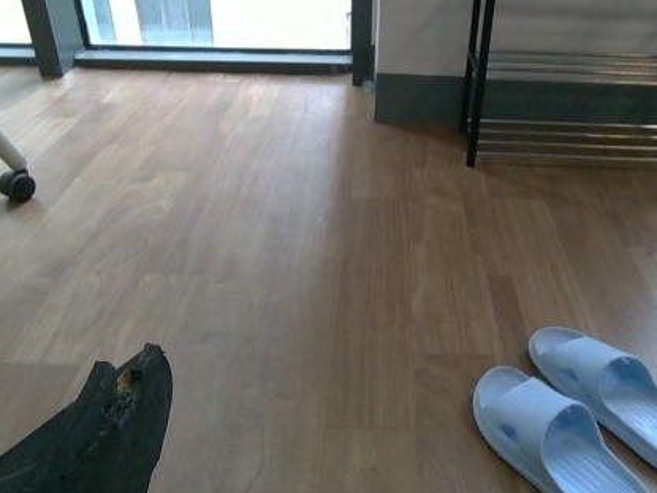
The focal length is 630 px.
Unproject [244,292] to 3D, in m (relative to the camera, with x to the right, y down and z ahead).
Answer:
(-0.121, 0.067, 0.934)

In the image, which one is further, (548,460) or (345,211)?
(345,211)

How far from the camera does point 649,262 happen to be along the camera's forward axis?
3.132 ft

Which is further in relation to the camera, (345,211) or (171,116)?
(171,116)

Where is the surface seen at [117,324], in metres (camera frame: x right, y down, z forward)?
(-0.287, 0.106, 0.882)

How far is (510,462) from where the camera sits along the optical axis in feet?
2.196

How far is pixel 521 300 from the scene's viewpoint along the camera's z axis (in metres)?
0.890

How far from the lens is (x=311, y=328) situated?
0.861m

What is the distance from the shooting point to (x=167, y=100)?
1.636 meters

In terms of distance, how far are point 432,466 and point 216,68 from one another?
1.471 meters

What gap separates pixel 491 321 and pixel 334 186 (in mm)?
458

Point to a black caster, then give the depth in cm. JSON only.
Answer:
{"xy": [15, 181], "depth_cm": 120.8}

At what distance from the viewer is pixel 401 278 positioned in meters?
0.945

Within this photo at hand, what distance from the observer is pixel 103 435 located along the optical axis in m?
0.081

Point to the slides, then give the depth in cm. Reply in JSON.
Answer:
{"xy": [562, 450], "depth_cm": 65.2}

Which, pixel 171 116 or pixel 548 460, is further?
pixel 171 116

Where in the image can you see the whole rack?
(616, 5)

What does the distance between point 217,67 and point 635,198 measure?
4.030 feet

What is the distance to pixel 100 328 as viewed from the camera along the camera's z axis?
87.3cm

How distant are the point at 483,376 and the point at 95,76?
1.510 m
